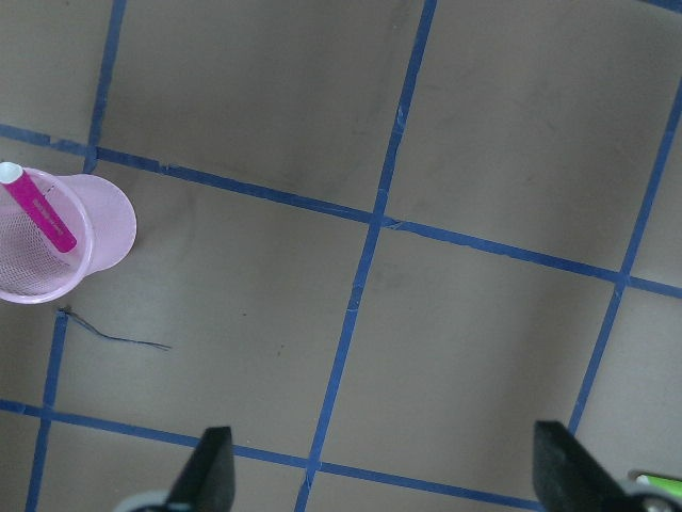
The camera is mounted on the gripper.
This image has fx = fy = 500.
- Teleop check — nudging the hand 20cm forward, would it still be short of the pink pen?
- no
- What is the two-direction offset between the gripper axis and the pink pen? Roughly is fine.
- left 21cm, then up 9cm
